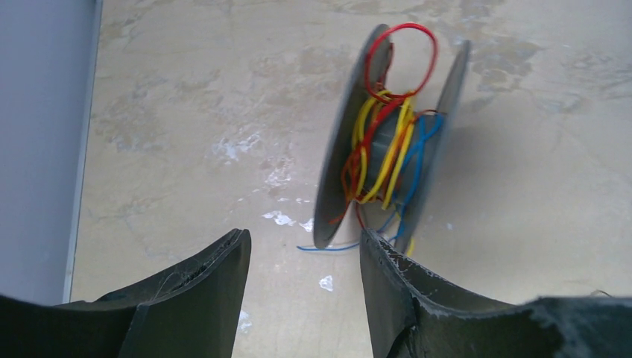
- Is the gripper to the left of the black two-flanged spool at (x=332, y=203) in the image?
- yes
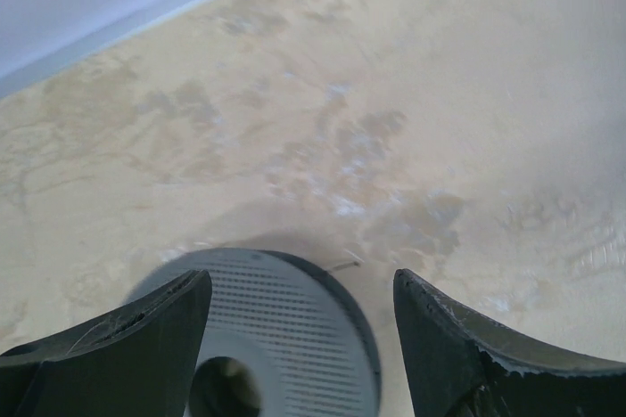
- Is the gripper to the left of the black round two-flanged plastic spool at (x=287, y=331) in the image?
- no
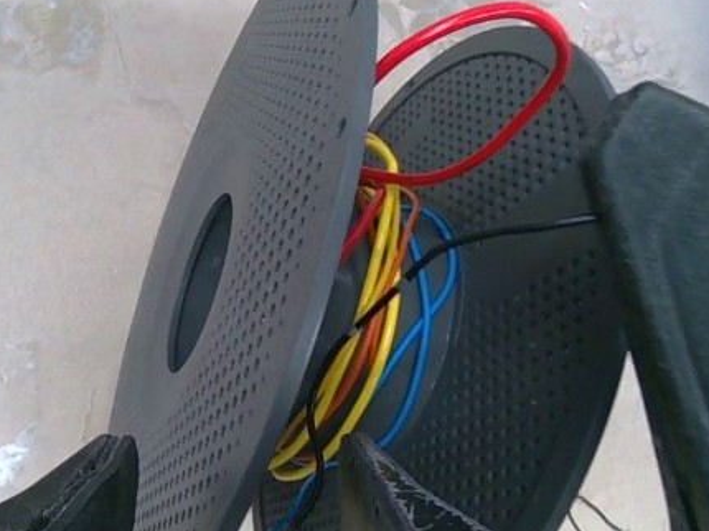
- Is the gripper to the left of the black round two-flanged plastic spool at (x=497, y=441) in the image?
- yes
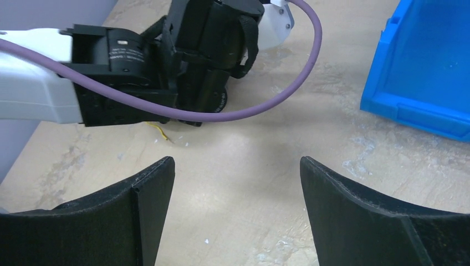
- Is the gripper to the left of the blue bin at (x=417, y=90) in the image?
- yes
